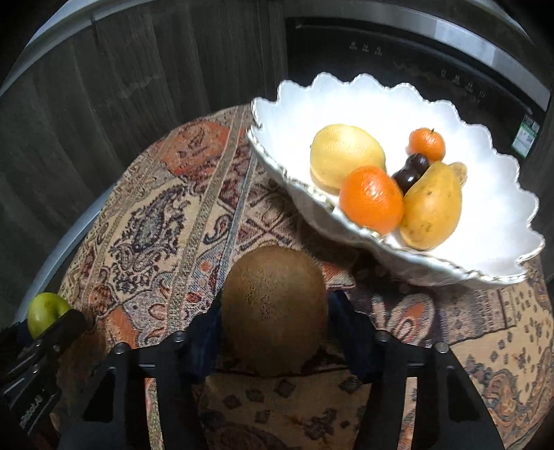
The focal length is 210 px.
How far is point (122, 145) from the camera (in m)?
0.281
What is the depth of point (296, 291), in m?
0.086
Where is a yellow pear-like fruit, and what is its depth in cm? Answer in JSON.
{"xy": [341, 149], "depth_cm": 13.6}
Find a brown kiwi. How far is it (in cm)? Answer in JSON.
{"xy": [274, 299], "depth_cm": 8.4}
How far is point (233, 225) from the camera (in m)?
0.167
